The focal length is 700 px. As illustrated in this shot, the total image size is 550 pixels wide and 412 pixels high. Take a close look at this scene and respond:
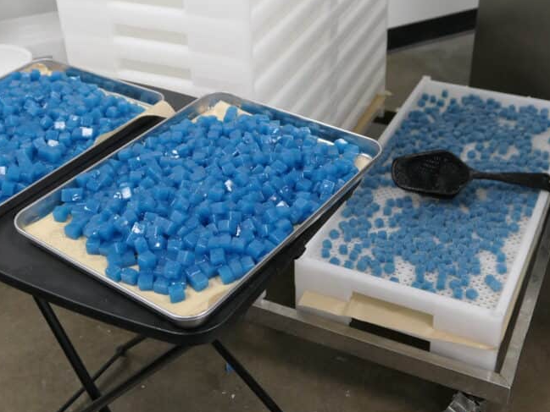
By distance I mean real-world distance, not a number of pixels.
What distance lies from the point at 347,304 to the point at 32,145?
0.69 metres

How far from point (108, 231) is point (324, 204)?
0.27 m

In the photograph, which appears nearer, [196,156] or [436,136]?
[196,156]

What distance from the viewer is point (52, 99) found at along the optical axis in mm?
1130

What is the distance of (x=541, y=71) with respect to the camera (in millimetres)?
1963

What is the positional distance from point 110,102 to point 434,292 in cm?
69

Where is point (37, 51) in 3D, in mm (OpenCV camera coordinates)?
(-636, -416, 1834)

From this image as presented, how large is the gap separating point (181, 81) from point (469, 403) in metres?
0.82

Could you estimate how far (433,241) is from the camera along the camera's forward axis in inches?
57.6

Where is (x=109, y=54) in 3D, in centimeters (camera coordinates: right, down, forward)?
(-34, -31, 141)

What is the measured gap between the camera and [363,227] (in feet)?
4.93

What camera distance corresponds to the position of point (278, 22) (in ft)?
4.61

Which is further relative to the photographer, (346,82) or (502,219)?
(346,82)

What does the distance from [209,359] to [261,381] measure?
0.45 feet

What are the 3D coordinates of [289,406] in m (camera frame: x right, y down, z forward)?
(0.03, 0.41, 1.46)

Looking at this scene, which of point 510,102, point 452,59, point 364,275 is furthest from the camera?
point 452,59

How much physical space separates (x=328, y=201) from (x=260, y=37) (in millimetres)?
539

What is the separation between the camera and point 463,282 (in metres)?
1.35

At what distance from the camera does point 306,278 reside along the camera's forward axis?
1.41 metres

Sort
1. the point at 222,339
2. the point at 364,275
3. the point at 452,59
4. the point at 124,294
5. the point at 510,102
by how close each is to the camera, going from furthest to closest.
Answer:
the point at 452,59 > the point at 510,102 > the point at 222,339 > the point at 364,275 > the point at 124,294

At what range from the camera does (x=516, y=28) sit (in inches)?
77.7

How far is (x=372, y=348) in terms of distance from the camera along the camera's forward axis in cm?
136

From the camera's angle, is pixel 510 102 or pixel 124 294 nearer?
pixel 124 294
